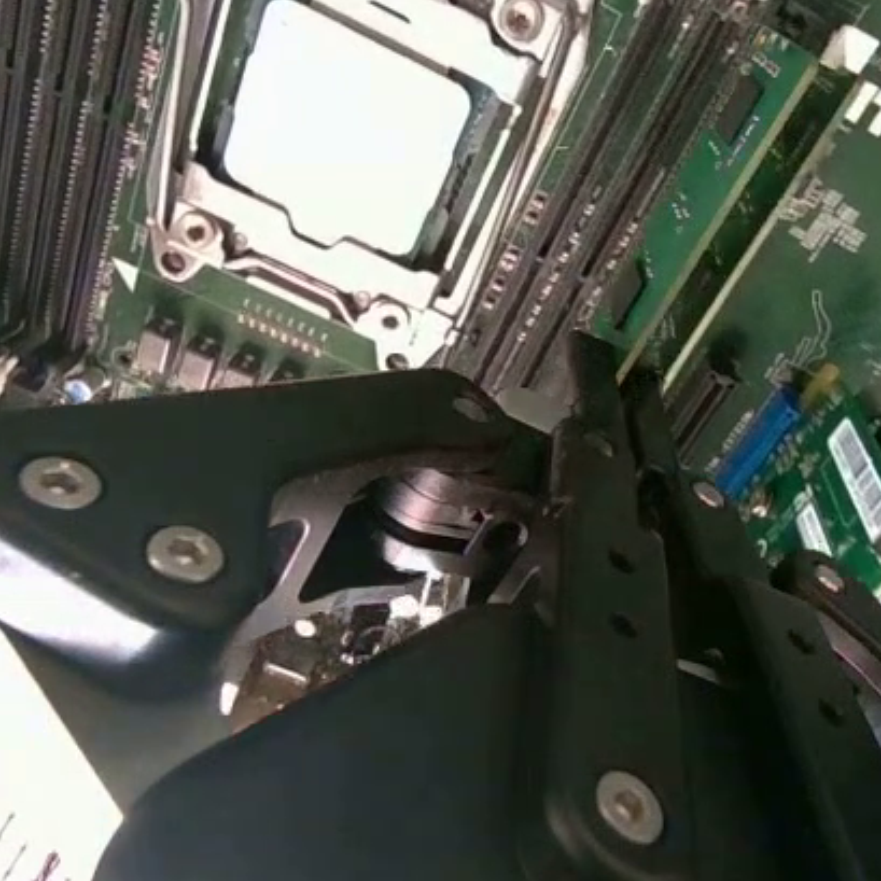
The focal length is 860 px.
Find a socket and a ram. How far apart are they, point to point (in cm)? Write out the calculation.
Socket: pixel (352, 128), depth ≈ 17.2 cm
Ram: pixel (716, 182), depth ≈ 15.9 cm
Gap in the image plane ≈ 7.2 cm
Depth gap = 17.2 − 15.9 = 1.3 cm
Total distance = √(gap in the image plane² + depth gap²) = √(7.2² + 1.3²) = 7.3 cm
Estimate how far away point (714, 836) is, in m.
0.074
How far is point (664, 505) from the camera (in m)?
0.130
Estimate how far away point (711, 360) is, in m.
0.196
